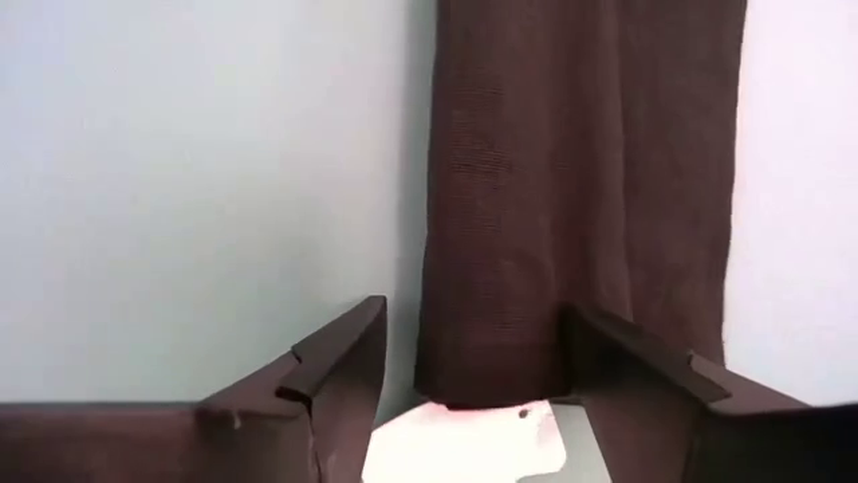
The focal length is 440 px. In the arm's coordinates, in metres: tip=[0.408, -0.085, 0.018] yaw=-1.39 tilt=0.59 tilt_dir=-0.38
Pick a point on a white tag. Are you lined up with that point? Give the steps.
White tag: pixel (439, 444)
Spot straight below the gripper: (470, 316)
Error right in the image ~ -0.006 m
Error up in the image ~ -0.032 m
Image right, in the arm's axes = (cos(yaw), sin(yaw)) = (cos(-1.39), sin(-1.39)) = (0.180, -0.984)
Image up, in the arm's axes = (-sin(yaw), cos(yaw)) = (0.984, 0.180)
Move = error right * image right + error up * image up = -0.006 * (0.180, -0.984) + (-0.032) * (0.984, 0.180) = (-0.033, 0.000) m
New position = tip + move = (0.408, -0.085) + (-0.033, 0.000) = (0.375, -0.085) m
Length of the move = sqrt((-0.033)**2 + 0.000**2) = 0.033 m
Lined up (within 0.02 m)? 0.033 >= 0.02, so no
